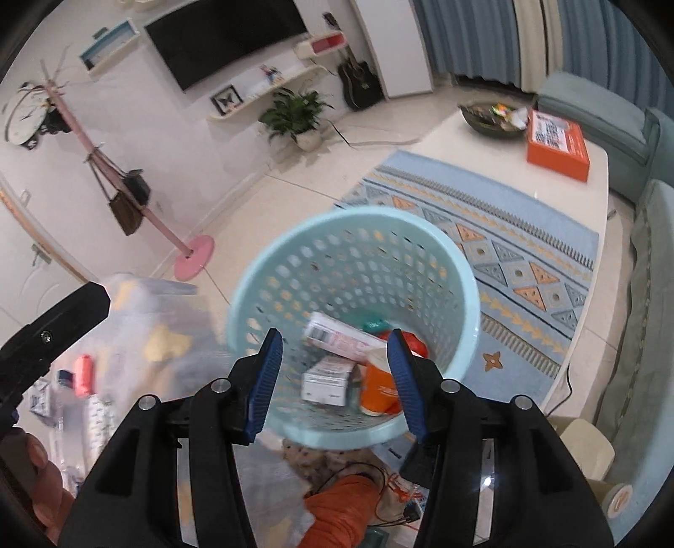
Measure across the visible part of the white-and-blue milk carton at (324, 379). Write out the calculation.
True size ≈ 5.7 cm
Edges: (303, 374), (348, 385)
Size in pixels = √((348 - 303)² + (385 - 374)²) = 46 px
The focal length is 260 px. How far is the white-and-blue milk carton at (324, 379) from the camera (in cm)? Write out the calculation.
Depth = focal length · true size / size in pixels = 260 · 5.7 / 46 = 32.2 cm
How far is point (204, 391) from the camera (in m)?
0.070
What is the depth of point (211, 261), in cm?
146.2
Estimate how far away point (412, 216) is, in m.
0.274
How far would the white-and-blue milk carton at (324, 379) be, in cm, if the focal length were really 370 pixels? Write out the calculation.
Depth = focal length · true size / size in pixels = 370 · 5.7 / 46 = 45.8 cm
